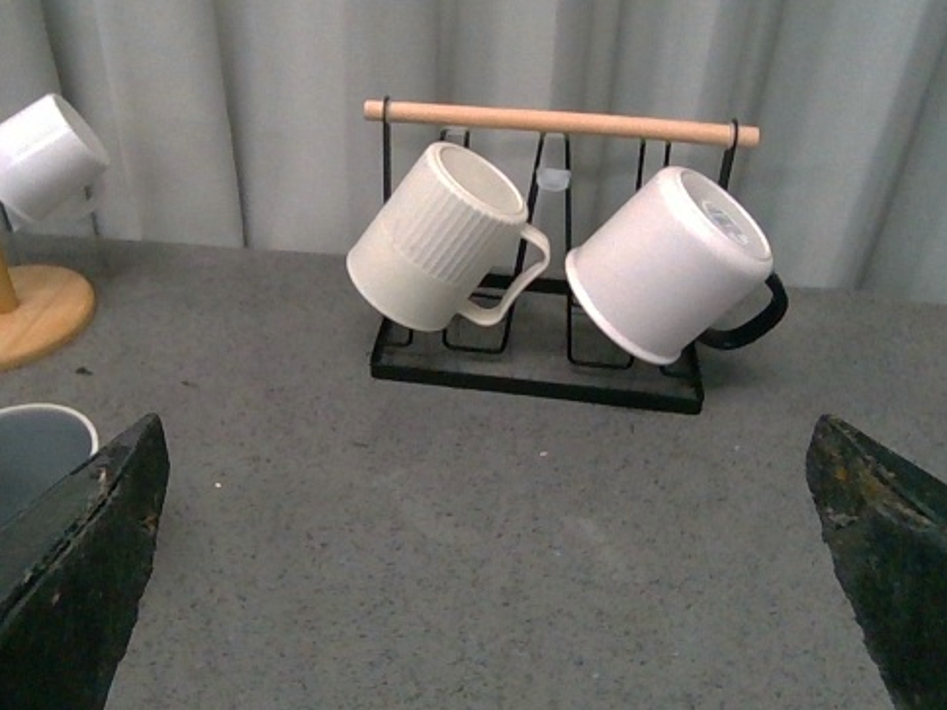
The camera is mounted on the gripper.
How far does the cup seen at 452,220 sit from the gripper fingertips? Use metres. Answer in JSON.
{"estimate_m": 0.36}
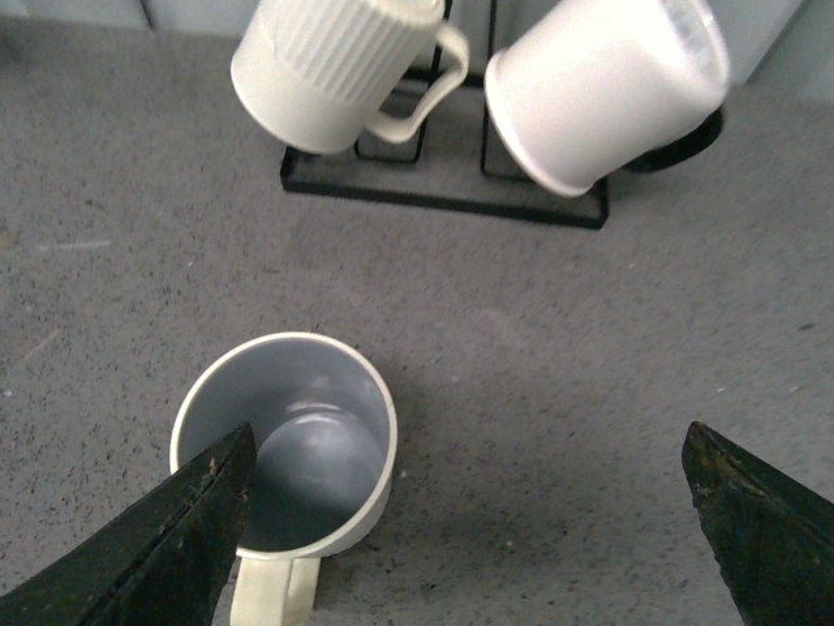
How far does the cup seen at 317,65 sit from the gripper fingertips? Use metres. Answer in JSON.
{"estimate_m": 0.21}
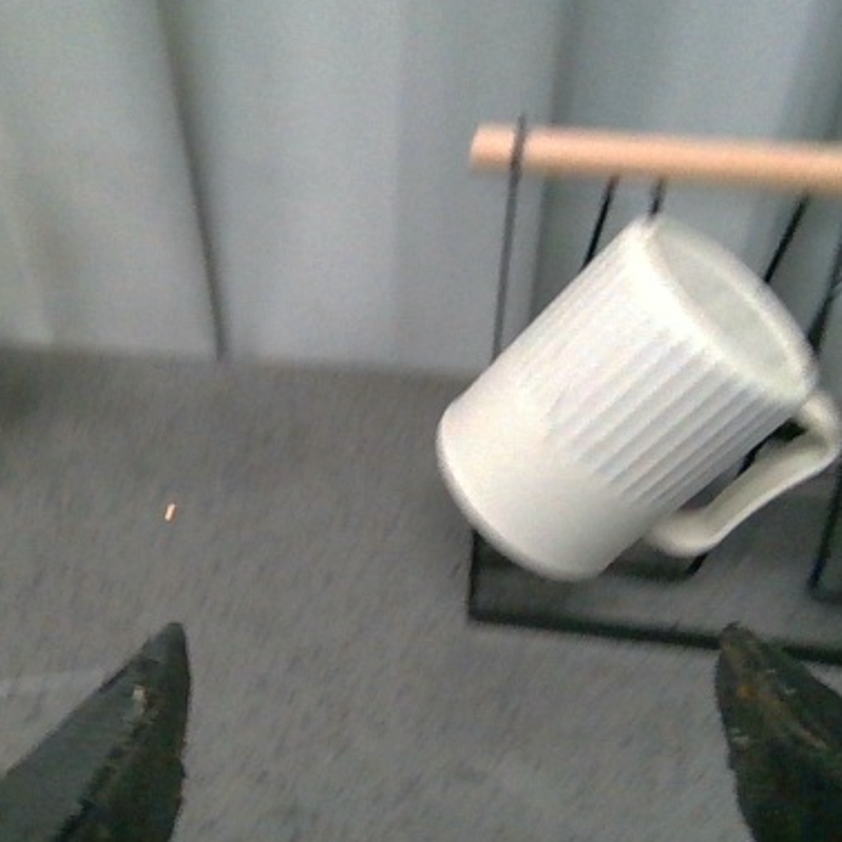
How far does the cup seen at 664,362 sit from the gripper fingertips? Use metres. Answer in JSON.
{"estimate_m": 0.17}
